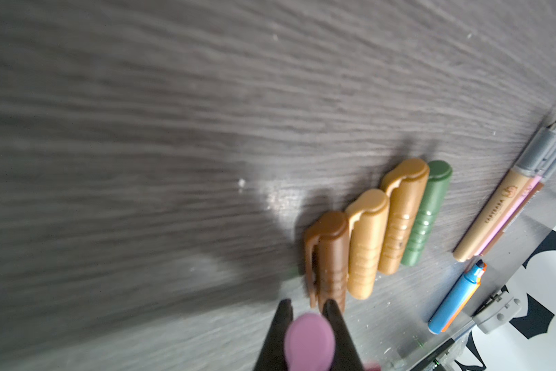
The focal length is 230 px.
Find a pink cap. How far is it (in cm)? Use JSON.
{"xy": [309, 343], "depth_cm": 6.2}
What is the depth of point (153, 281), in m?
0.06
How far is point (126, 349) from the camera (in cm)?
7.2
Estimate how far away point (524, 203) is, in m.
0.20
